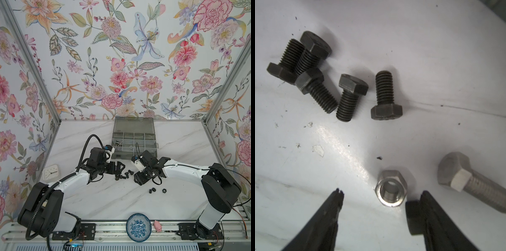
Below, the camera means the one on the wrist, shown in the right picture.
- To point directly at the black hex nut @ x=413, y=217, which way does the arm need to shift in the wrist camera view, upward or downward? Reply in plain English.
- That's a move down.
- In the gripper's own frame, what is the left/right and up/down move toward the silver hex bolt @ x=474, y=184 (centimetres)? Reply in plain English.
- Shift 6.5 centimetres to the right and 0.8 centimetres up.
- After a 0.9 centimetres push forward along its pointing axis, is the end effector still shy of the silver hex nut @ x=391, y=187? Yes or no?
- yes
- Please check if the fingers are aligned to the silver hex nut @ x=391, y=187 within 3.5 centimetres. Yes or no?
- yes
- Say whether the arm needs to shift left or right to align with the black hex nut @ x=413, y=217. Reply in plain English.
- Right, judging by the image.
